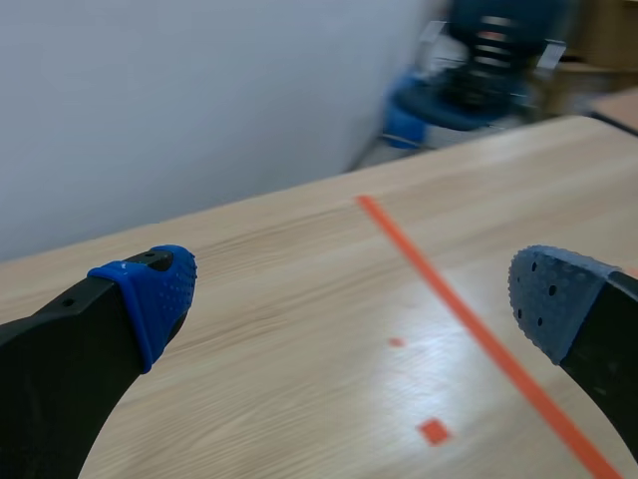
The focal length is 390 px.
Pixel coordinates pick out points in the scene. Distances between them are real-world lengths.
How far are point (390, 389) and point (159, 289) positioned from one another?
0.302 meters

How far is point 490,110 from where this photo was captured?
148.2 centimetres

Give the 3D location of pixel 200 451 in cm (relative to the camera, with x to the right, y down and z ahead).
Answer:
(-9.9, 16.7, 31.8)

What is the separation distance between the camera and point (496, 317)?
1.352 feet

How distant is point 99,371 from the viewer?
0.261 feet

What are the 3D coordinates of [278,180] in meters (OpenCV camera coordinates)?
(-0.151, -0.232, 1.352)

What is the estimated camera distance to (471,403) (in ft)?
1.130

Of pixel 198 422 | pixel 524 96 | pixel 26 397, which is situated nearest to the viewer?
pixel 26 397

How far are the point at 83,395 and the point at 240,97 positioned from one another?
1.075 metres

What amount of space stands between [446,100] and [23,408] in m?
1.705

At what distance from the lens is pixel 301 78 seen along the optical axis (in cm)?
121.5

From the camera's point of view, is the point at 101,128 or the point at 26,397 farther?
the point at 101,128

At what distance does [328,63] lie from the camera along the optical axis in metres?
1.301

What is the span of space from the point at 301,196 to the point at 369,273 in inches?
6.98

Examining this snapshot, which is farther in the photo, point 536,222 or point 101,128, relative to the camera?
point 101,128

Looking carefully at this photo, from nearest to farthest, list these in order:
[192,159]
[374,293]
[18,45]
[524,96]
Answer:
[374,293] < [18,45] < [192,159] < [524,96]

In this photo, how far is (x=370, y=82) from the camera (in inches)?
62.61

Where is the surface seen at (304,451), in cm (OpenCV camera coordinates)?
(-1.5, 16.6, 31.8)

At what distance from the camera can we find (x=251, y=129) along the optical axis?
1132 mm

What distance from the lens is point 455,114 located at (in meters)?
1.472

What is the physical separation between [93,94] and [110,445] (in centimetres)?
65.8

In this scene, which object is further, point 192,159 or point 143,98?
point 192,159

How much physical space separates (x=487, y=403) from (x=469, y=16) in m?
1.567
